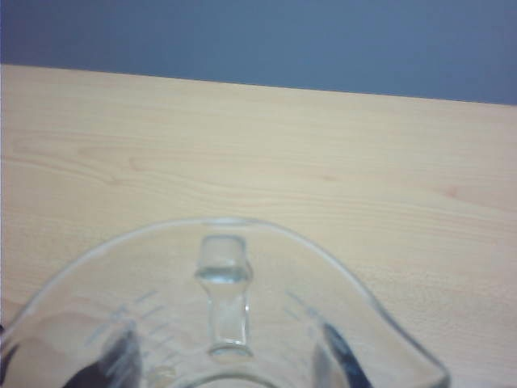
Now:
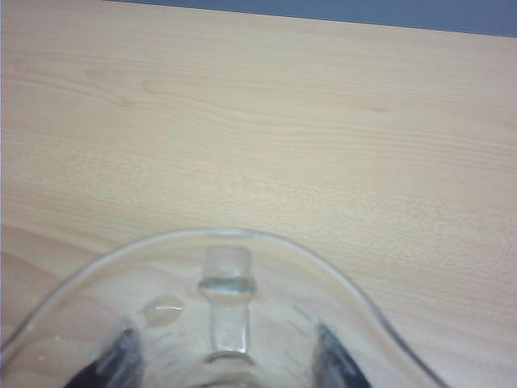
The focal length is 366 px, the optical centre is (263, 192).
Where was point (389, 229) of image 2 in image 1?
[333, 289]
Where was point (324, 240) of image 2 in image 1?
[283, 302]
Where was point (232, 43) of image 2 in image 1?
[205, 115]
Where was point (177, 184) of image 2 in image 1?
[163, 259]
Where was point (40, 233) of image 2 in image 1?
[54, 310]
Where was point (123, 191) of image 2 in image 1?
[120, 267]
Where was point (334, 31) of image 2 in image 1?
[293, 99]
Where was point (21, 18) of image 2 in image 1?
[11, 93]
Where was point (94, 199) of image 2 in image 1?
[96, 276]
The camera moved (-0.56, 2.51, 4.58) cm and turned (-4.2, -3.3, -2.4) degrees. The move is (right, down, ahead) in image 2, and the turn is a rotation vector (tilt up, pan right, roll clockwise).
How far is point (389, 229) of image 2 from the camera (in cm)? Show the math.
Same point in image 1: (333, 289)
Lens distortion: small
Corrected for the turn = (333, 289) rotated by (4.2, 3.3, 2.4) degrees = (350, 265)
Parallax in x = 350 - 389 = -39 px
Pixels from centre = 350 - 263 = 87 px
Depth = (focal length * move right - pixels from centre * move ahead) / parallax = (366 * (-0.56) - 87 * 4.58) / (-39) = (-204.96 - 398.46) / (-39) = -603.42 / (-39) = 15.5 cm
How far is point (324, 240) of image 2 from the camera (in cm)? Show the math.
Same point in image 1: (283, 302)
Lens distortion: small
Corrected for the turn = (283, 302) rotated by (4.2, 3.3, 2.4) degrees = (300, 275)
Parallax in y = 275 - 240 = 35 px
Pixels from centre = 275 - 192 = 83 px
Depth = (focal length * move down - pixels from centre * move ahead) / parallax = (366 * 2.51 - 83 * 4.58) / 35 = (918.66 - 380.14) / 35 = 538.52 / 35 = 15.4 cm
